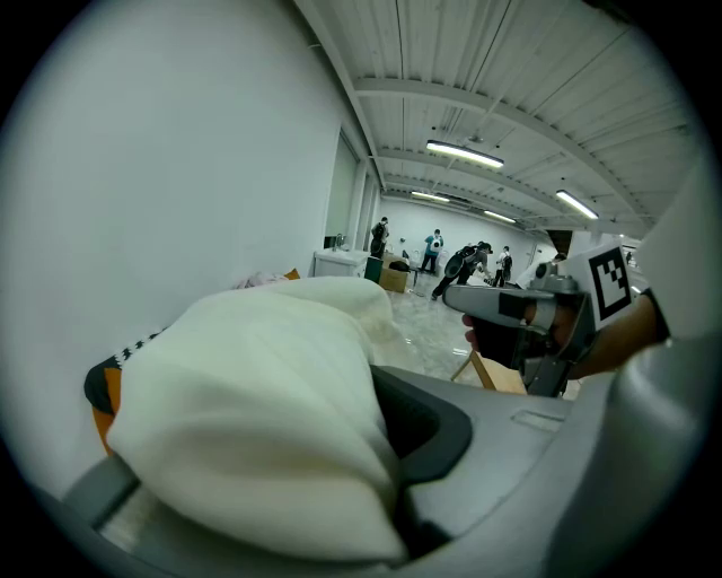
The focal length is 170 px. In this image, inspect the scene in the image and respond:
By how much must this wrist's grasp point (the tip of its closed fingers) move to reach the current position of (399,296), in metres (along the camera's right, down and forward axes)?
(0.807, 0.110, 3.224)

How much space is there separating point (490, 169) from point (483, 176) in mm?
237

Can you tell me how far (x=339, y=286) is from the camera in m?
0.131

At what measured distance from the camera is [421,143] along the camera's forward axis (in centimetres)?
241.6

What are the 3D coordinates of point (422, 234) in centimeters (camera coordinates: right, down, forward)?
(179.5, -153.2, 453.1)

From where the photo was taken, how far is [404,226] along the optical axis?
4.575 meters

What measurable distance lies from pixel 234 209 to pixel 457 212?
5.169m

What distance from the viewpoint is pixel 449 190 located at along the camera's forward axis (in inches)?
157.91

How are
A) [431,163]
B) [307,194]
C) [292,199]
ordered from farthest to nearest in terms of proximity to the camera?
[431,163]
[307,194]
[292,199]

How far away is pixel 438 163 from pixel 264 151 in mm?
3331

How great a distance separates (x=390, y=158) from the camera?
2.926 meters

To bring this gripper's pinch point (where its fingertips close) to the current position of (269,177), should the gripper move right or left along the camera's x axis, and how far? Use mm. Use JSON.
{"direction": "left", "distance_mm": 600}

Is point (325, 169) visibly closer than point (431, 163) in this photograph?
Yes

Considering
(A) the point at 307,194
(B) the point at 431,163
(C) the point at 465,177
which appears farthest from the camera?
(C) the point at 465,177

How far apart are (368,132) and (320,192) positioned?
5.143 ft

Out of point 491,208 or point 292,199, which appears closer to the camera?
point 292,199

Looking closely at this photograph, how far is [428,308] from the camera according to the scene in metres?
2.985

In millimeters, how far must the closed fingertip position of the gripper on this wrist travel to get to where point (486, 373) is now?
1246

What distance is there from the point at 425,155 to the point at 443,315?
123.82 inches

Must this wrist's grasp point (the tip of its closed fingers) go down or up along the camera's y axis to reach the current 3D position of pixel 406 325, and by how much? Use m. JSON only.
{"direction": "down", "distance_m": 0.468}

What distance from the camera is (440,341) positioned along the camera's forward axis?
2.011m

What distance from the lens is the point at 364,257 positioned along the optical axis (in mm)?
2308

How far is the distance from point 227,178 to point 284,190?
51.1 centimetres

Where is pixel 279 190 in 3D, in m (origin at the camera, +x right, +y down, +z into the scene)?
(-0.575, -0.707, 1.059)

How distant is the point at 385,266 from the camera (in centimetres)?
346.4

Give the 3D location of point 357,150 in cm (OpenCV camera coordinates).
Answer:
(-3.7, -250.6, 259.8)

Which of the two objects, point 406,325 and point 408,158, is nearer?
point 406,325
